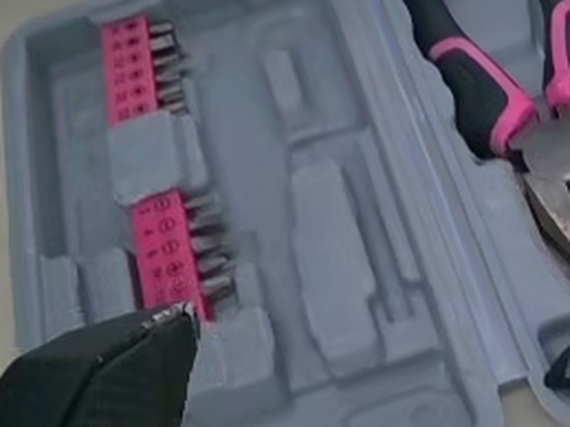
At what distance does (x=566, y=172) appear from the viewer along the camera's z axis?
233mm

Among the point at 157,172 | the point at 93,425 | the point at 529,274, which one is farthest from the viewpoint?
the point at 157,172

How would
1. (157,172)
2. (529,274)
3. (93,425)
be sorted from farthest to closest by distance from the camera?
(157,172) → (529,274) → (93,425)

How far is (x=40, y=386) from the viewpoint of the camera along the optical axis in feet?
0.246

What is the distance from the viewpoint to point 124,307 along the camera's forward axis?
251 millimetres

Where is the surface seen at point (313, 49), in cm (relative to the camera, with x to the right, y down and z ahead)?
(1.0, -5.4, 28.8)

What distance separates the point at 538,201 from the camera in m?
0.232

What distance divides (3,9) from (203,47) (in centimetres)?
9.9

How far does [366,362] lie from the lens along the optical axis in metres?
0.223

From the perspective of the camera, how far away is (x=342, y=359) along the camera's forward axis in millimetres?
223

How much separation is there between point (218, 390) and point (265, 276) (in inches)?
1.46

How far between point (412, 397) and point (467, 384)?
0.018m

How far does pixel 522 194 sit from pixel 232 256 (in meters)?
0.085

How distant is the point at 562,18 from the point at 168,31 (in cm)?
13.3

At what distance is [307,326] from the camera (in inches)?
9.26

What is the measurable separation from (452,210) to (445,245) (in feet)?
0.037

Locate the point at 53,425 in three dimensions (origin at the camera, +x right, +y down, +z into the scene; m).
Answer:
(-0.018, 0.017, 0.070)

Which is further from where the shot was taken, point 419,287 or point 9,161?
point 9,161

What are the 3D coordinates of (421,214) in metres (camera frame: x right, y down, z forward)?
(0.038, 0.000, 0.235)

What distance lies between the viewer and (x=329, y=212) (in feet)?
0.808

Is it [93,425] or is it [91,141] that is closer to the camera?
[93,425]

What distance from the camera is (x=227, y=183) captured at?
27.0cm

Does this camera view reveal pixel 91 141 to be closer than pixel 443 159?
No
